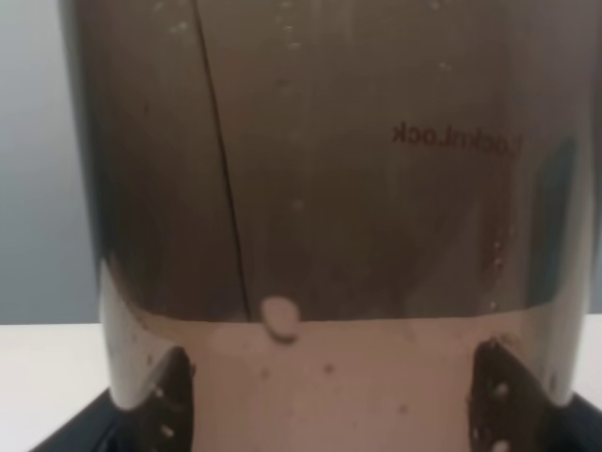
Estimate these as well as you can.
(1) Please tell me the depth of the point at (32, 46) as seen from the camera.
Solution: Approx. 13.3 in
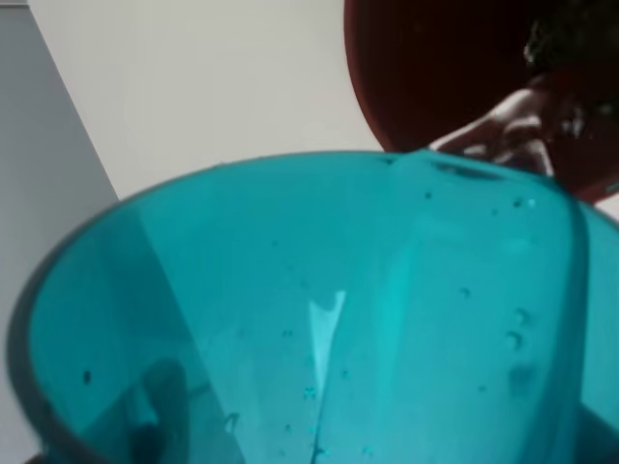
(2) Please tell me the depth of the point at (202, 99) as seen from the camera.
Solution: Approx. 13.5 in
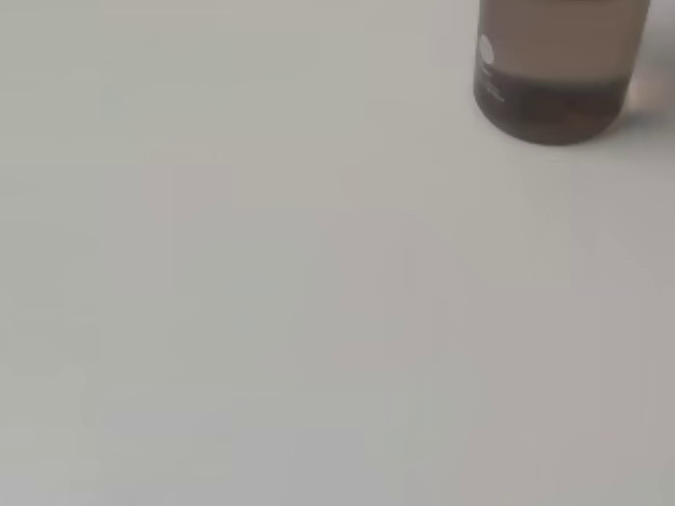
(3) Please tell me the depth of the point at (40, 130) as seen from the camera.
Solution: Approx. 20.2 in
